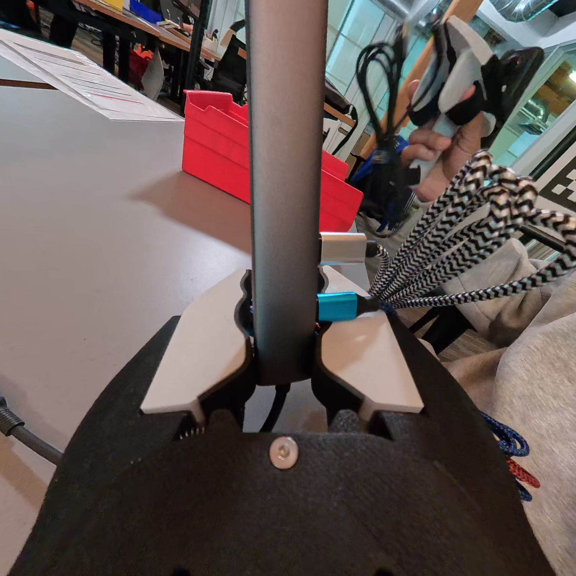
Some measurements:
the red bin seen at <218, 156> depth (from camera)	358 mm
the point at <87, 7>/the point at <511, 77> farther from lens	The point at <87, 7>
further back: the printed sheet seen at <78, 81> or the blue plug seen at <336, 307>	The printed sheet
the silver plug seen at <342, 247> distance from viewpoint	97 mm
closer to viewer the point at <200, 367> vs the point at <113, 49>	The point at <200, 367>
